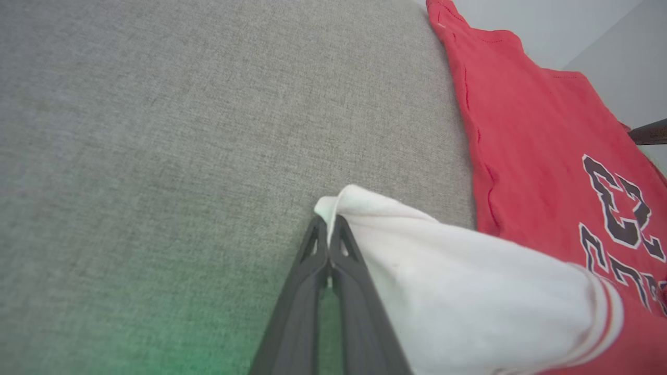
The spot at (350,250) sits 3.3in from the camera.
The distance from the camera to the spot at (420,199) is 5.0in.
The vector from the spot at (350,250) to the spot at (405,48) has a length of 6.8in.
The spot at (273,24) has a depth from the camera of 6.2in.
From the lens, the spot at (174,223) is about 3.6in away.
